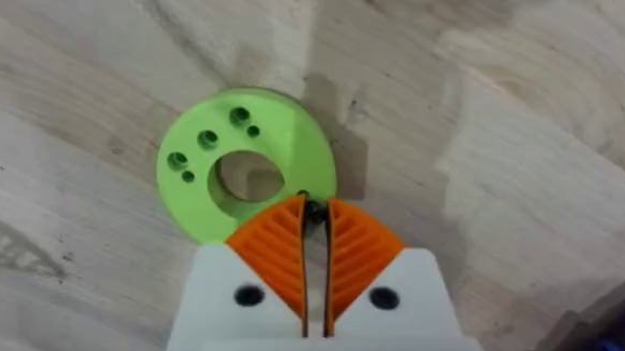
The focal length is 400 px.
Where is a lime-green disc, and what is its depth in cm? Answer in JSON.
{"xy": [249, 119], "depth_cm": 20.4}
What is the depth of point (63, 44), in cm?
19.2
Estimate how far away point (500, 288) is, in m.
0.247
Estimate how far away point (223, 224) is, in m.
0.216
